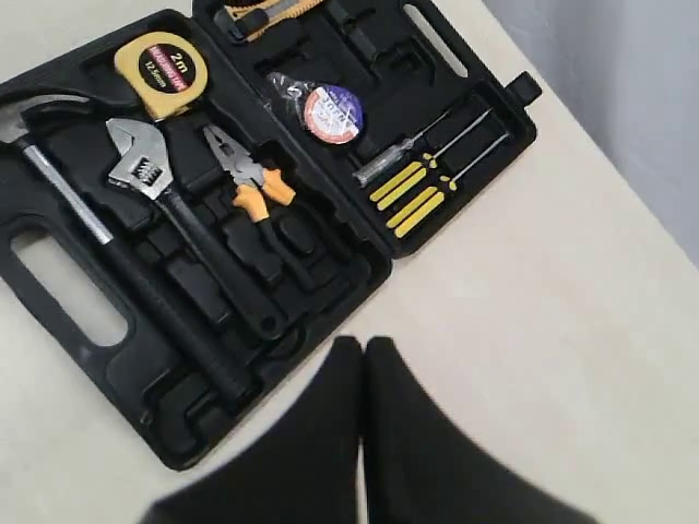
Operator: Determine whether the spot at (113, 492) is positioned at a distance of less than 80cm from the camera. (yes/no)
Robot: Yes
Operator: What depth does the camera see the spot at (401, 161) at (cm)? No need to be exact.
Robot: 47
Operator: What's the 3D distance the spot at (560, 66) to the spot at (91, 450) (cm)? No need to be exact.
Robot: 70
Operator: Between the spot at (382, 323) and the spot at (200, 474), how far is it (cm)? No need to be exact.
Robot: 17
